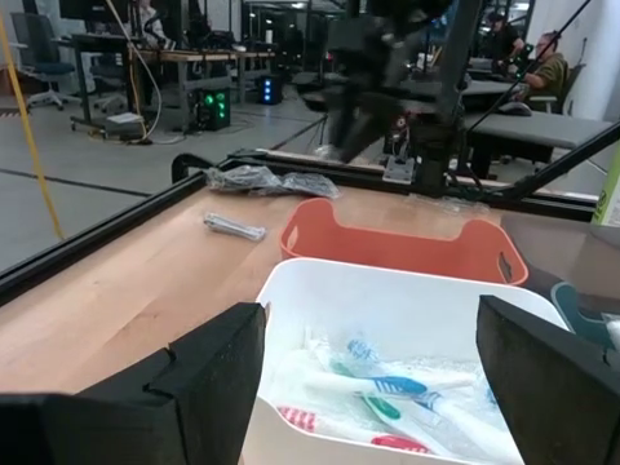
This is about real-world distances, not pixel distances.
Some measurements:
Input: Measure the spot at pixel (48, 280) to the spot at pixel (526, 103), straight line.
Output: 1397 mm
Input: Measure the spot at pixel (0, 177) to the spot at pixel (417, 195), straight line.
Output: 3009 mm
Input: Measure the spot at pixel (246, 246) to the spot at pixel (366, 124), straight line.
Output: 199 mm
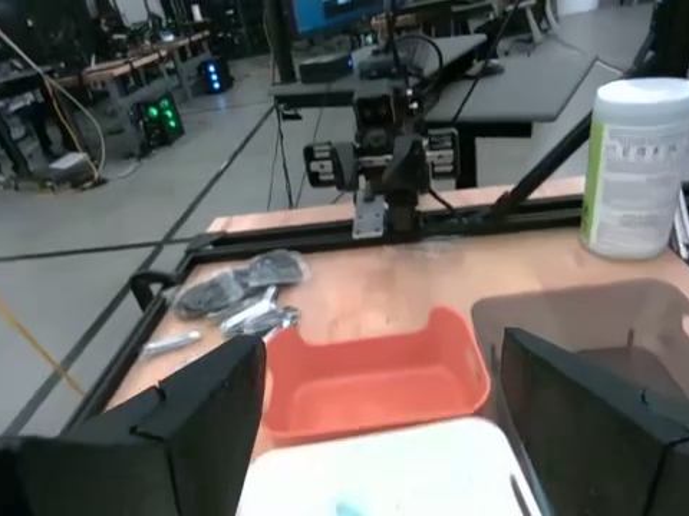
Input: Measure the spot at pixel (52, 76) to the spot at pixel (124, 222), straight line.
Output: 1912 mm
Input: Measure the spot at pixel (477, 387) to the spot at pixel (472, 333), straight line.
Output: 50 mm
Input: Measure the spot at pixel (682, 330) to the spot at pixel (653, 174), straight line.
Output: 189 mm
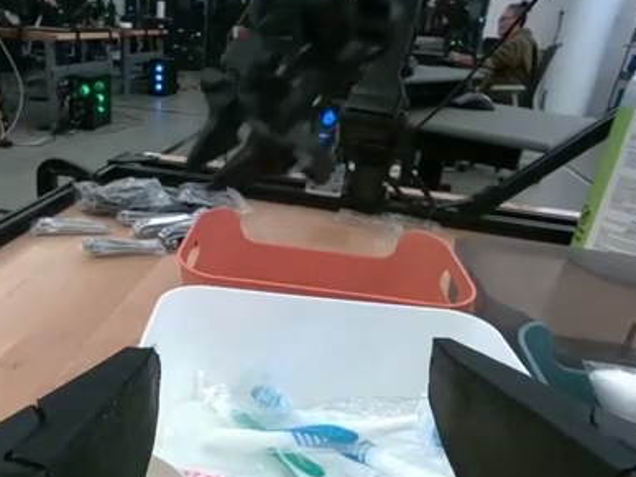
Input: Measure the spot at pixel (110, 314) to the spot at pixel (559, 148), straight line.
Output: 590 mm
Input: Measure the spot at pixel (0, 64) to the spot at pixel (268, 226), straight line.
Output: 4543 mm
Input: Measure the spot at pixel (515, 267) to the spot at pixel (117, 68), straight line.
Output: 5067 mm
